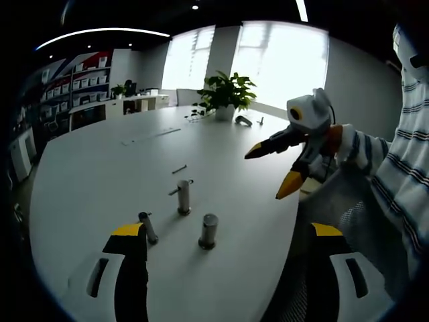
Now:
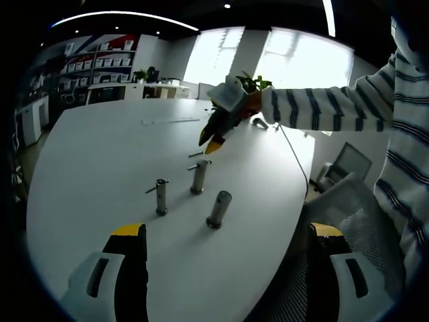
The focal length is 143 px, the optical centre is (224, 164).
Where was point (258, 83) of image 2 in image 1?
[235, 80]
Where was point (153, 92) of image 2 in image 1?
[133, 105]
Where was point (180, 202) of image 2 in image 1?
[169, 226]
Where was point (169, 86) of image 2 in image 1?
[148, 97]
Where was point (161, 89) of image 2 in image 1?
[141, 101]
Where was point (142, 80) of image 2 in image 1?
[121, 95]
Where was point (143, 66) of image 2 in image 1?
[120, 81]
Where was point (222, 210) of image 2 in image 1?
[212, 232]
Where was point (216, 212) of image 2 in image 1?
[205, 235]
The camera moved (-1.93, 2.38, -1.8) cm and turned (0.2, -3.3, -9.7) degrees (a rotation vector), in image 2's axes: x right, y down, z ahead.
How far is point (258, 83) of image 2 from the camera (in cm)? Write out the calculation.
Same point in image 1: (235, 80)
Lens distortion: too large to triangulate
Estimated depth ≈ 89.4 cm
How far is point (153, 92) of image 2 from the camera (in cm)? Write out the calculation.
Same point in image 1: (133, 105)
Lens distortion: too large to triangulate
Estimated depth ≈ 323.2 cm
